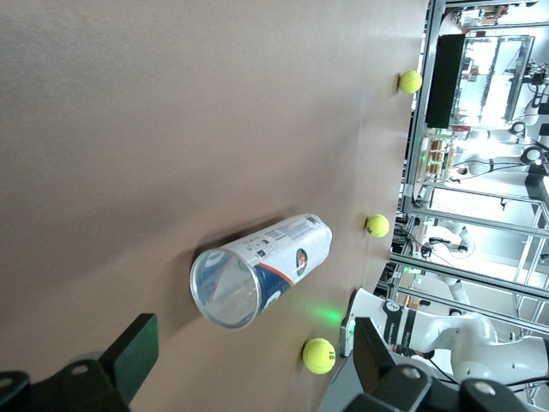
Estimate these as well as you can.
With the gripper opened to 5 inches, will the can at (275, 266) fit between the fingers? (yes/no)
Yes
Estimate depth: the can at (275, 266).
32.0 centimetres
